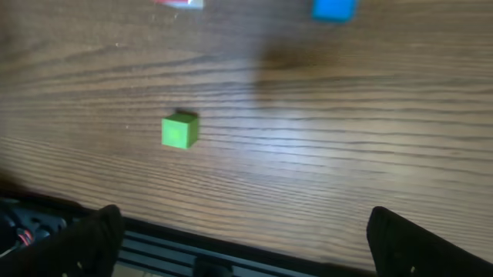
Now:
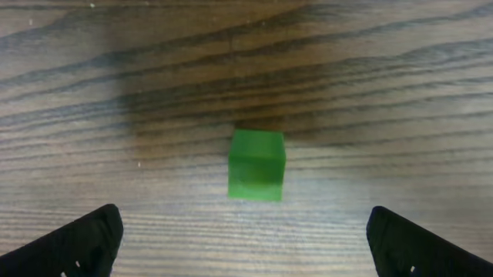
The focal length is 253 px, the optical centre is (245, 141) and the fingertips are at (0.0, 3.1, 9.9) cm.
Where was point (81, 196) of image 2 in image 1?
[95, 143]
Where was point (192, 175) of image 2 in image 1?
[153, 137]
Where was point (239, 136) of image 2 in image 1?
[175, 116]
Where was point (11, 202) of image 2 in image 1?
[58, 142]
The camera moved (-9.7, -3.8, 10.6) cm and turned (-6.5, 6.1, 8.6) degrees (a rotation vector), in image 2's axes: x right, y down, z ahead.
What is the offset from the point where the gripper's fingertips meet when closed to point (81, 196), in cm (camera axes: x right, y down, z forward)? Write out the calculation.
In image 1: (95, 143)
Lens distortion: small
Without the rotation = (95, 143) rotated by (6.5, -6.1, -8.6) degrees = (56, 140)
Shift in y = 140 - 196 = -56 px
Pixels from centre = 140 - 141 = -1 px
Depth = (focal length * move down - pixels from centre * move ahead) / shift = (253 * (-3.8) - (-1) * 10.6) / (-56) = (-961.4 - (-10.6)) / (-56) = -950.8 / (-56) = 17.0 cm
Right of the camera = (x - centre x) * depth / focal length = (81 - 245) * 17.0 / 253 = -11.0 cm
Down from the camera = (y - centre y) * depth / focal length = (196 - 141) * 17.0 / 253 = 3.7 cm
From the fingertips = (right, down, depth) - fingertips = (-11.0, 3.7, 17.0) - (0.0, 3.1, 9.9) = (-11.0, 0.6, 7.1) cm
Between the fingers? no
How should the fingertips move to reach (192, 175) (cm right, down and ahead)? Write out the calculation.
In image 1: (153, 137)
Lens distortion: small
Without the rotation = (153, 137) rotated by (6.5, -6.1, -8.6) degrees = (119, 124)
Shift in x = 119 - 192 = -73 px
Pixels from centre = 119 - 245 = -126 px
Depth = (focal length * move right - pixels from centre * move ahead) / shift = (253 * (-9.7) - (-126) * 10.6) / (-73) = (-2454.1 - (-1335.6)) / (-73) = -1118.5 / (-73) = 15.3 cm
Right of the camera = (x - centre x) * depth / focal length = (192 - 245) * 15.3 / 253 = -3.2 cm
Down from the camera = (y - centre y) * depth / focal length = (175 - 141) * 15.3 / 253 = 2.1 cm
From the fingertips = (right, down, depth) - fingertips = (-3.2, 2.1, 15.3) - (0.0, 3.1, 9.9) = (-3.2, -1.0, 5.4) cm
Between the fingers? no
